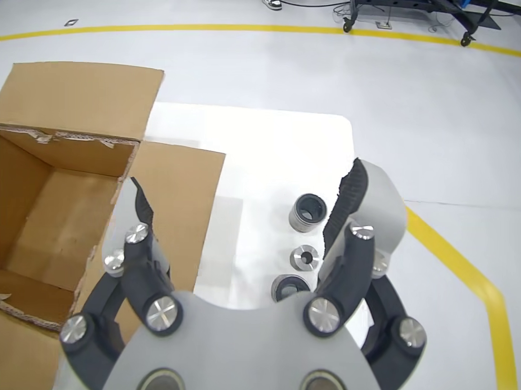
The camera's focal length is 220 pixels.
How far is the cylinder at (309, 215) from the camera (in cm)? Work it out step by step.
Real size ≈ 4.9 cm
Edge pixels: (295, 201), (318, 224)
Apparent size = √((318 − 295)² + (224 − 201)²) = 33 px
Distance = focal length × real size ÷ apparent size = 220 × 4.9 ÷ 33 = 32.7 cm
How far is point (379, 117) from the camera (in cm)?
126.3
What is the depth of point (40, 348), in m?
0.191
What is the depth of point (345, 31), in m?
1.659
